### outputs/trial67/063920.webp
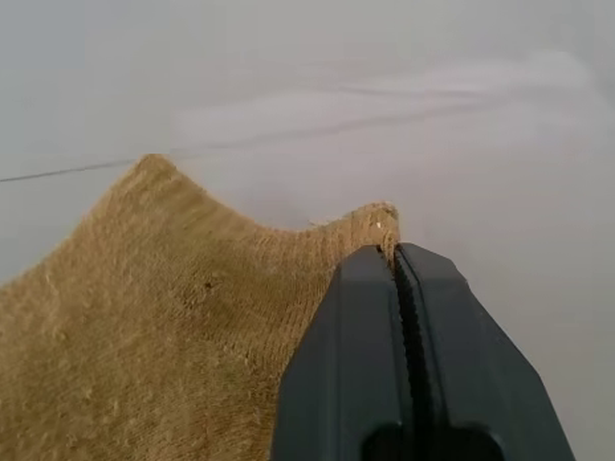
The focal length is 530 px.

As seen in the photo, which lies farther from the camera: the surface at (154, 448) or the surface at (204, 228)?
The surface at (204, 228)

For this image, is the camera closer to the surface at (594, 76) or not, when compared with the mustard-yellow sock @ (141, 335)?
Nope

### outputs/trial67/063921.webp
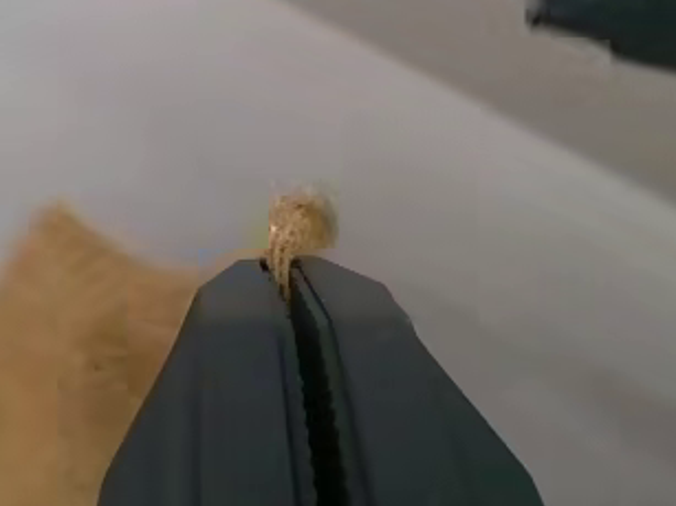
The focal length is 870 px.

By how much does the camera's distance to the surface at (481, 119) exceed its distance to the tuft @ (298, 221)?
Around 18.0 cm

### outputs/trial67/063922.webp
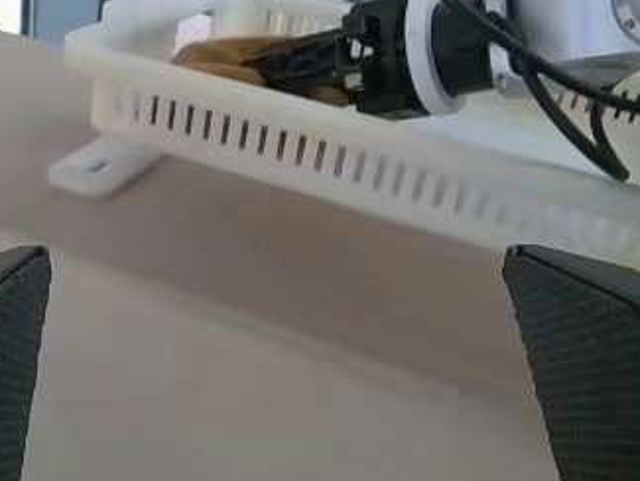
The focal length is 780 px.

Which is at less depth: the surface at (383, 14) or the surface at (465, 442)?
The surface at (465, 442)

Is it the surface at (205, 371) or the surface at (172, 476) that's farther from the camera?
The surface at (205, 371)

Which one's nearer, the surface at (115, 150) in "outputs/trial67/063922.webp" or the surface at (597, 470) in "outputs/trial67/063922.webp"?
The surface at (597, 470) in "outputs/trial67/063922.webp"

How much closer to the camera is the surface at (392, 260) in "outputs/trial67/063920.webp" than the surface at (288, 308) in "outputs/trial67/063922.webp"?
28.7 cm

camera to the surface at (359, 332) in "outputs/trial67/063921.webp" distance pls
Around 7.8 cm

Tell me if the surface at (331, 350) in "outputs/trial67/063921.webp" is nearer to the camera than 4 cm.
Nope

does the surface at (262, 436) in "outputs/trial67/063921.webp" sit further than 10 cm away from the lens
Nope

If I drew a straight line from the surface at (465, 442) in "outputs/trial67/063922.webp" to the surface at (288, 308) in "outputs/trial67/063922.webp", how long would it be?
Around 10.5 cm

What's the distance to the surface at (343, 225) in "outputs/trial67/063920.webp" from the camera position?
Around 10.7 cm

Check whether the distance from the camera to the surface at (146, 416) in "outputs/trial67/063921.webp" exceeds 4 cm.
Yep

